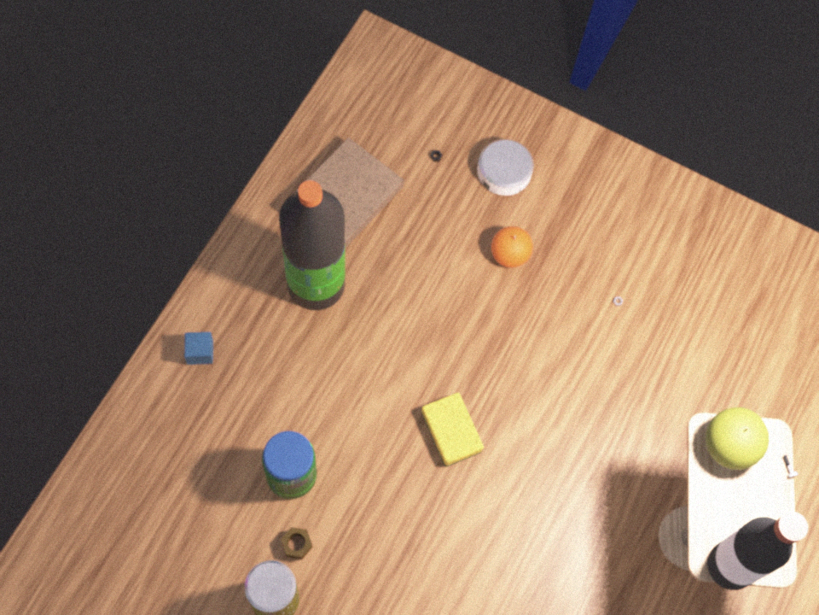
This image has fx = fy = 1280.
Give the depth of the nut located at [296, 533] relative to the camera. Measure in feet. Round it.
about 6 feet

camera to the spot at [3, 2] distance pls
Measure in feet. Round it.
about 10 feet

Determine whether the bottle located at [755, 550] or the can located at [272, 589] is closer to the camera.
the bottle

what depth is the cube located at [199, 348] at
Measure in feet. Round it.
about 6 feet

